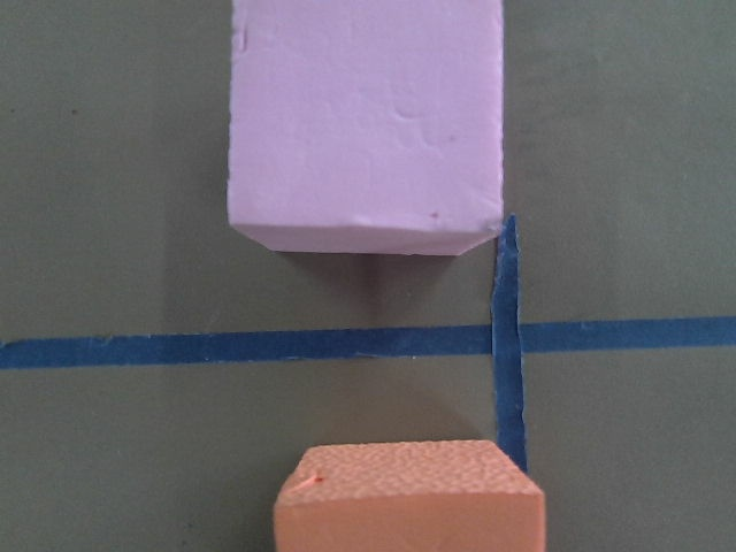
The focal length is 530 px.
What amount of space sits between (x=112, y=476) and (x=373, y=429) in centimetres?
8.7

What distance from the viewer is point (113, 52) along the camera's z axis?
0.182 metres

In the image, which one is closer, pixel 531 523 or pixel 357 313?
pixel 531 523

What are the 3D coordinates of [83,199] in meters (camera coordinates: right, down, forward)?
(-0.096, -0.027, 0.180)

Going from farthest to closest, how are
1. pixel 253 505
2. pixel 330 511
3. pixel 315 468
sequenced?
pixel 253 505
pixel 315 468
pixel 330 511

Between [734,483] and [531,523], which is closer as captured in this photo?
[531,523]

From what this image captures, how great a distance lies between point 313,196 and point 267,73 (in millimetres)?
30

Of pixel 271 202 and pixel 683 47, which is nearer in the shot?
pixel 271 202

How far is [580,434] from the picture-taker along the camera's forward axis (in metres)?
0.179

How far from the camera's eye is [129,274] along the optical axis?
179 mm

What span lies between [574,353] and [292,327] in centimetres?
9.5

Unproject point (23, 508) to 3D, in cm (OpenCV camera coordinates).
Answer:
(-11.3, 7.5, 17.4)

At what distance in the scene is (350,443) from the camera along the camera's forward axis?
0.177 meters

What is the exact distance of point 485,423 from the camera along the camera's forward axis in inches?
7.02

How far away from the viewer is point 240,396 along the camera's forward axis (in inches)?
6.97

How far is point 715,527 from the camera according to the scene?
0.178 m

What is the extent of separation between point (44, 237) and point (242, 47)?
0.344 feet

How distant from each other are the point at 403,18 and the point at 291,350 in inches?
4.16

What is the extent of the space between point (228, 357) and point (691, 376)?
15.6 cm

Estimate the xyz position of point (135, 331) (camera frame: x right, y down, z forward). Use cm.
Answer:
(-7.7, 1.7, 17.8)

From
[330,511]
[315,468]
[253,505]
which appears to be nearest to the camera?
[330,511]

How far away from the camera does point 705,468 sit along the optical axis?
0.588 ft

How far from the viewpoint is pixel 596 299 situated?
181 mm
